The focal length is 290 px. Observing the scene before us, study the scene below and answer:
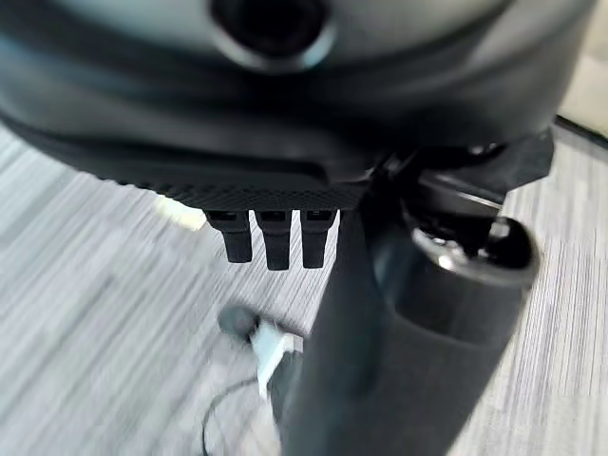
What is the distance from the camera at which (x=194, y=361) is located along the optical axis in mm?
589

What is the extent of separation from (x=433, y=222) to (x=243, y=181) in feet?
0.147

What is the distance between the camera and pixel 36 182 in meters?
0.651

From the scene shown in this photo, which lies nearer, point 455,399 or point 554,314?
point 455,399

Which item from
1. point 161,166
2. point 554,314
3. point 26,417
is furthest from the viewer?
point 554,314

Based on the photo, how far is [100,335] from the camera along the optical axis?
0.586m

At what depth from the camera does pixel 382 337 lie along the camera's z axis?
2.51 inches

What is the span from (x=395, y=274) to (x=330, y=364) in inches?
1.23

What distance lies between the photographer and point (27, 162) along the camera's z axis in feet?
2.160

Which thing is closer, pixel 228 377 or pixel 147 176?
pixel 147 176

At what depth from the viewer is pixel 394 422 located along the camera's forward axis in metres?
0.070

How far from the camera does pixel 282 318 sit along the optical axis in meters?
0.624

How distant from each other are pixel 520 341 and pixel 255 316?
673 mm

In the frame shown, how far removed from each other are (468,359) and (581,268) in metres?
1.058

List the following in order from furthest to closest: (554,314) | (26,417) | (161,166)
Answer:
(554,314) > (26,417) > (161,166)

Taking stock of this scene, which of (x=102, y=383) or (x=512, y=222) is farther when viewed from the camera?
(x=102, y=383)

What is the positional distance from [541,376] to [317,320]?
89.8 centimetres

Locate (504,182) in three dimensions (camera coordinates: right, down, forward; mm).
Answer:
(43, -13, 66)

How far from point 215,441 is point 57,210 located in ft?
1.969

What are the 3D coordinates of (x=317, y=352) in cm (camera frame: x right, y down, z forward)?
(0.0, 3.0, 7.7)

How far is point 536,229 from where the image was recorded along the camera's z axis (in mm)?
850

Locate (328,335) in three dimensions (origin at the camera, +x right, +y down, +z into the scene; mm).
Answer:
(3, 26, 77)

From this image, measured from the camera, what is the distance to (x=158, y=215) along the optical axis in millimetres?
653
